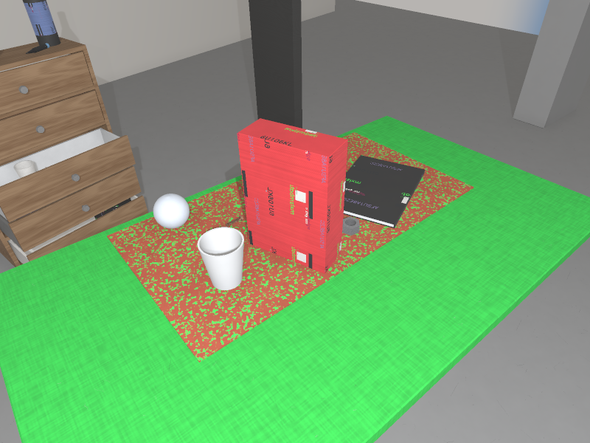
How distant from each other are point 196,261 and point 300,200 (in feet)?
0.748

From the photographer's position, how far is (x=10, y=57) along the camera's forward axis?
150.2 cm

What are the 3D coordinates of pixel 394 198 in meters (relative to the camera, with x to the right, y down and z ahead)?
(0.204, -0.046, 0.861)

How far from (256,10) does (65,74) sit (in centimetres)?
89.5

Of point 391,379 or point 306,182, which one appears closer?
point 391,379

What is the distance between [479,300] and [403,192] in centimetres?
29.5

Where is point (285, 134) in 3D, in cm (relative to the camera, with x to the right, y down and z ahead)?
(-1.5, -12.9, 62.9)

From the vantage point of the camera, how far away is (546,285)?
5.297 feet

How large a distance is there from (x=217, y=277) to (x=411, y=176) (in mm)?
502

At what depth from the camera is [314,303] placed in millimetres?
659

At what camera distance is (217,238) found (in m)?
0.685

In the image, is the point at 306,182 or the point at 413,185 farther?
the point at 413,185

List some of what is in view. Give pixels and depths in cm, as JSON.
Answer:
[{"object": "nut", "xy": [350, 226], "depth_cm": 78.1}, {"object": "book", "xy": [379, 190], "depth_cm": 88.8}, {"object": "ball", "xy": [171, 210], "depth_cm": 77.0}, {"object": "box", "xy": [293, 191], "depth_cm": 64.1}]

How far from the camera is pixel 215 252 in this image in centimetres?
69.5

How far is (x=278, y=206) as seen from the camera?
677 mm

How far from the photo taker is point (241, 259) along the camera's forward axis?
2.170ft

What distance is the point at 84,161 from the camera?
1.602m
